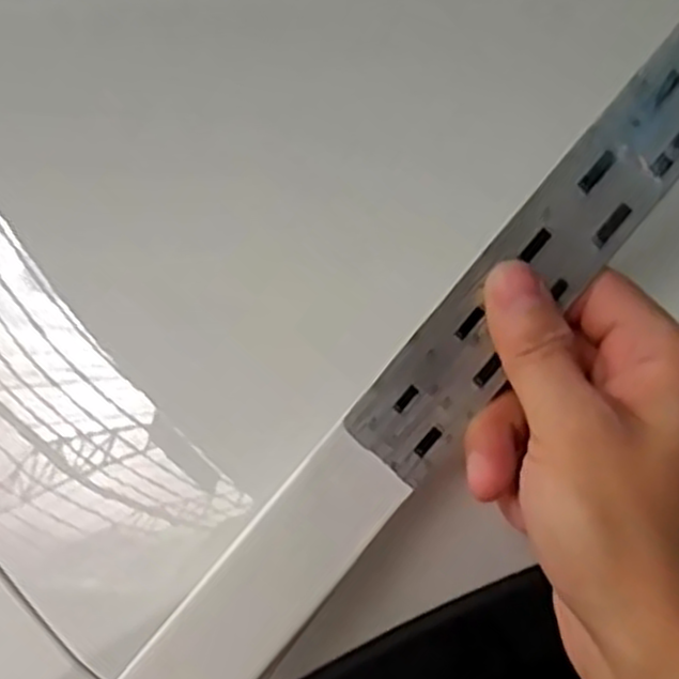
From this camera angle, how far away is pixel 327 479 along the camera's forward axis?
0.253 metres

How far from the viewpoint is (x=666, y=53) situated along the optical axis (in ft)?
0.874

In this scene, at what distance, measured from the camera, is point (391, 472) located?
25.5cm

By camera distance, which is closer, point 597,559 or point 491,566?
point 597,559

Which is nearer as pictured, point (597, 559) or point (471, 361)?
point (597, 559)

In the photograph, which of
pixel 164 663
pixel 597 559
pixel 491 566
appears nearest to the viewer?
pixel 597 559

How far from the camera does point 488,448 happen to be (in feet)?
0.811

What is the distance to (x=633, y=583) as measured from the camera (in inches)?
8.09

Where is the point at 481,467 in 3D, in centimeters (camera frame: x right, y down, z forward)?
(4.2, 3.8, 24.6)

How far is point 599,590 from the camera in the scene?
21.1 centimetres

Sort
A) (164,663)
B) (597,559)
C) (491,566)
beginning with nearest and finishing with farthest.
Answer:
(597,559) < (164,663) < (491,566)

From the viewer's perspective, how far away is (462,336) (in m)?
0.258

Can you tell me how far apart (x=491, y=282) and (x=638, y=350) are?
0.152ft

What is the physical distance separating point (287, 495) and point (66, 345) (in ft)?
0.618

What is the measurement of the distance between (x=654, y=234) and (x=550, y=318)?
3.43 inches

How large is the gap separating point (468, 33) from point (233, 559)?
11.45 inches

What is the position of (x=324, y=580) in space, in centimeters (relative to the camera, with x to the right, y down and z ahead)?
(-0.5, 7.4, 25.2)

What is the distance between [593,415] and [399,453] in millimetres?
62

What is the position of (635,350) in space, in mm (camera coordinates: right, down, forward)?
(84, 4, 242)

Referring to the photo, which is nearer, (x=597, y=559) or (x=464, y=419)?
(x=597, y=559)

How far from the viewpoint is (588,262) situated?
264mm

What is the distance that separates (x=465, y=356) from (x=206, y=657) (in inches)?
4.71

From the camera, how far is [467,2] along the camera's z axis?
1.385ft
